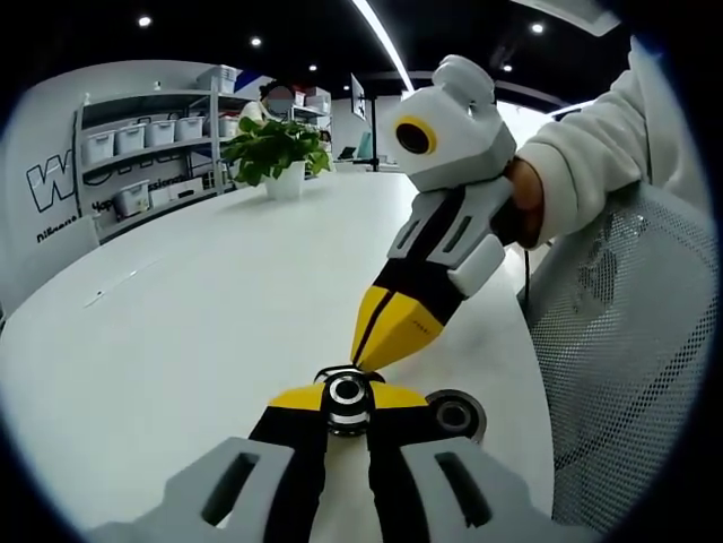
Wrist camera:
Q1. Could you check if the spot at x=205, y=100 is closer to the camera than 96 cm? Return JSON.
A1. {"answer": false}

Q2. For the spot at x=353, y=310 and the spot at x=269, y=351, whose distance to the camera is larger? Return JSON.
A2. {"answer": "spot at x=353, y=310"}

Q3. Ranking the spot at x=244, y=408 and the spot at x=282, y=324 by distance from the camera, which comes out farther? Return JSON.
A3. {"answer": "spot at x=282, y=324"}

Q4. Of the spot at x=261, y=319 and the spot at x=434, y=359, which lies nearer to the camera? Return JSON.
A4. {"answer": "spot at x=434, y=359"}

Q5. Using depth, how far is the spot at x=269, y=351 from the spot at x=434, y=359 in cm? Return JSON.
A5. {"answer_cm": 12.7}

